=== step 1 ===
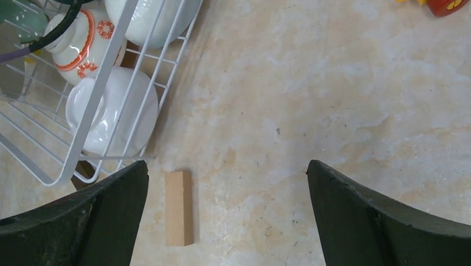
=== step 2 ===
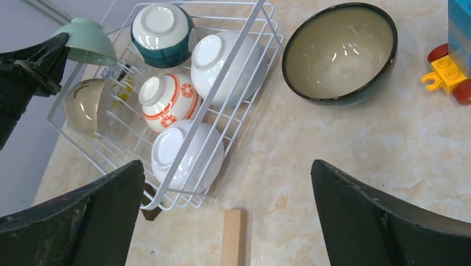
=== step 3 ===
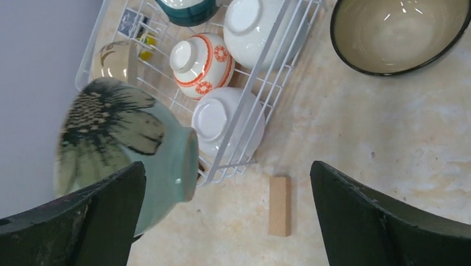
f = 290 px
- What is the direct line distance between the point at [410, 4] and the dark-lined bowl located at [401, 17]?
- 1.5 centimetres
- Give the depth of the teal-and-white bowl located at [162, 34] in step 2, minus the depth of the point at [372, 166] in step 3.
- 13.0 centimetres
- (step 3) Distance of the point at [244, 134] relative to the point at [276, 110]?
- 7.5 centimetres
